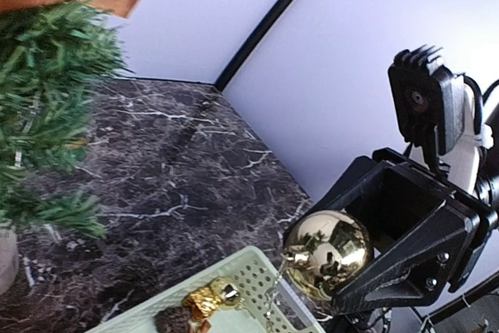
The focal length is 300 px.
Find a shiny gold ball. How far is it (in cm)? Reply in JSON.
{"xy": [328, 249], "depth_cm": 13.6}
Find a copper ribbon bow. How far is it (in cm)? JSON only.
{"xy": [118, 0], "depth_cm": 9.4}
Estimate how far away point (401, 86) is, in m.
0.134
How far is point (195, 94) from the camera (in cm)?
78.2
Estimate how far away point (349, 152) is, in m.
0.792
